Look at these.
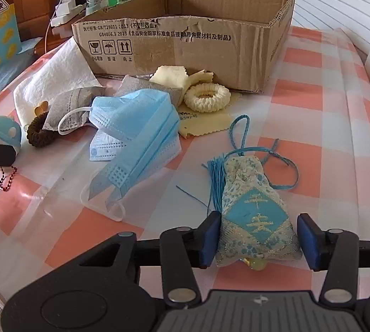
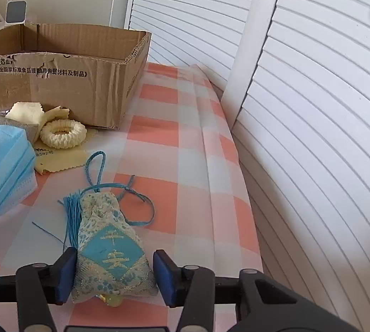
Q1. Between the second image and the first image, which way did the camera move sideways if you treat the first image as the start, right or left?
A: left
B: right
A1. B

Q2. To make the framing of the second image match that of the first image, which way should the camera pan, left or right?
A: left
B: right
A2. A

